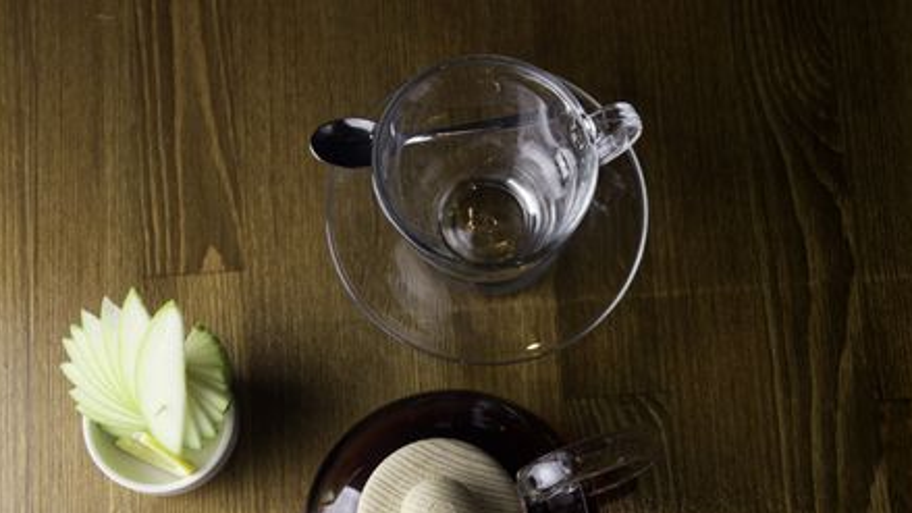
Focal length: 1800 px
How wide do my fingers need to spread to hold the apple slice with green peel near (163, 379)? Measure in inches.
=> 0.9 in
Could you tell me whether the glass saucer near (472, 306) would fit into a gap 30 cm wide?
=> yes
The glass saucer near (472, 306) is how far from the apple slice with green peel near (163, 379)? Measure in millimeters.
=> 149 mm
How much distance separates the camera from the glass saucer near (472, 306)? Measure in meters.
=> 0.858 m
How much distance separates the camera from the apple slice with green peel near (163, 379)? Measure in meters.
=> 0.819 m
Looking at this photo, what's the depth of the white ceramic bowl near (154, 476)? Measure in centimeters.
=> 86.7 cm
